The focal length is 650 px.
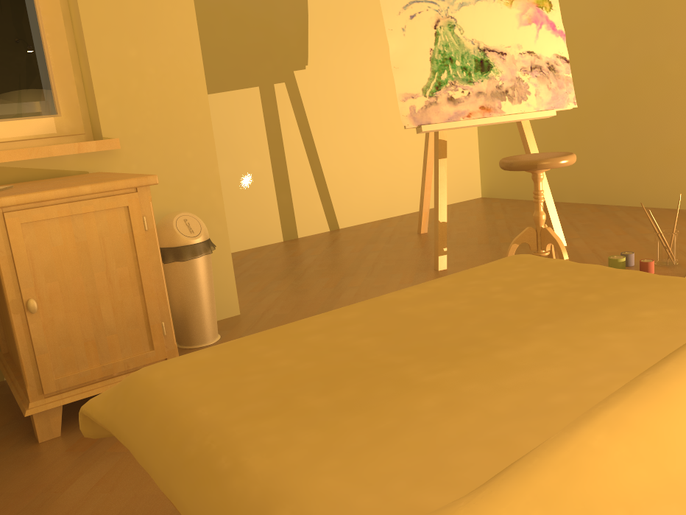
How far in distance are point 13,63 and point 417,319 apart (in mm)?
2029

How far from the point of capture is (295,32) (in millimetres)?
4523

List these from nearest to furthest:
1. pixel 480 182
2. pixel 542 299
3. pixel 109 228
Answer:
pixel 542 299
pixel 109 228
pixel 480 182

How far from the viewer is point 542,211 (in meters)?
3.11

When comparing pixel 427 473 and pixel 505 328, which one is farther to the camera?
pixel 505 328

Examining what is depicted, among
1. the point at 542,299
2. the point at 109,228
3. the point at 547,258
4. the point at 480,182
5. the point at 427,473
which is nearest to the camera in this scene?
the point at 427,473

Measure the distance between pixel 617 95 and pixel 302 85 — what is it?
2.17 m

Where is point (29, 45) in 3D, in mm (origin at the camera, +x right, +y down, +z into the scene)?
(-1201, -813, 2516)

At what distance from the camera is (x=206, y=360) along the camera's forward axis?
3.95ft

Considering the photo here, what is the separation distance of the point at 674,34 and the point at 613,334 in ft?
12.1

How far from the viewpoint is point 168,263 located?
2509 millimetres

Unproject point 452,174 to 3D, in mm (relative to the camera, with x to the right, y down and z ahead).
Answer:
(921, -701, 5496)

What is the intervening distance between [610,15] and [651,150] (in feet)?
3.13

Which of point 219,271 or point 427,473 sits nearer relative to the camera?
point 427,473

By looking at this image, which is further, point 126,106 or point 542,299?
point 126,106

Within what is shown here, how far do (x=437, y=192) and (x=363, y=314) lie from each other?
2.10 m

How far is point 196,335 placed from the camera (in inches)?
102

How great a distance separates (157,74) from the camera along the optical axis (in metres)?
2.65

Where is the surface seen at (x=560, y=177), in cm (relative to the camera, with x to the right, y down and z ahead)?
(167, -61, 499)

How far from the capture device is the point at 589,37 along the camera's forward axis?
455 cm

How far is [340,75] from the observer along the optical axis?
4764 millimetres

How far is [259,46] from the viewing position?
14.4ft

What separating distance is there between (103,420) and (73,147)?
62.4 inches
